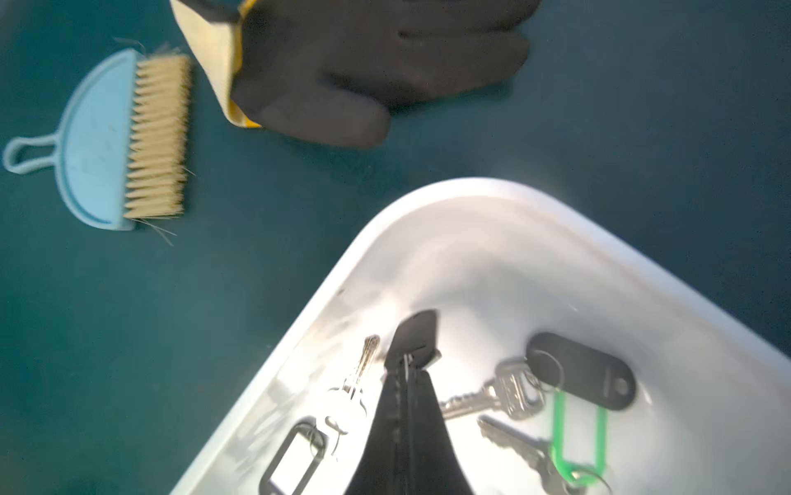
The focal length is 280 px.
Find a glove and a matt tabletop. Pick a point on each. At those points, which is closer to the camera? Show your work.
Glove: pixel (377, 68), depth ≈ 14.6 cm
Matt tabletop: pixel (257, 278), depth ≈ 16.8 cm
Comparison: 14.6 < 16.8
Closer to the camera: glove
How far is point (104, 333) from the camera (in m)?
0.181
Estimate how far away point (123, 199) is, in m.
0.183
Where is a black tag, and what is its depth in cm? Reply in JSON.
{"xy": [419, 329], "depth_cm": 13.8}
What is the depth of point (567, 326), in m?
0.126
